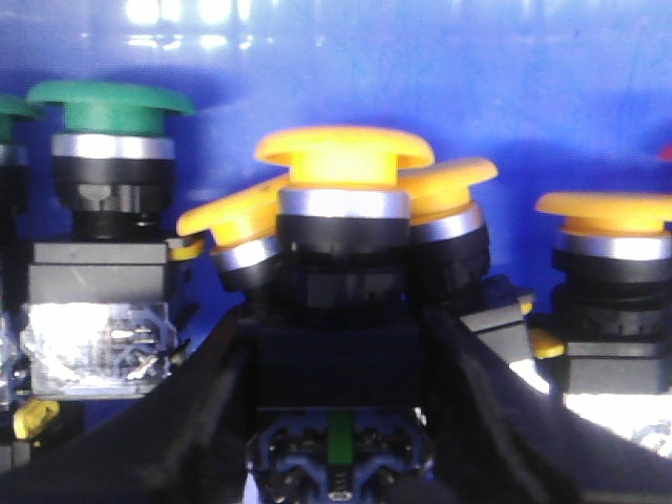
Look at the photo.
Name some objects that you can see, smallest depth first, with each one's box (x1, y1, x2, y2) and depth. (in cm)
- green push button switch: [27, 80, 194, 136], 12.1 cm
- green push button switch: [0, 94, 42, 144], 12.5 cm

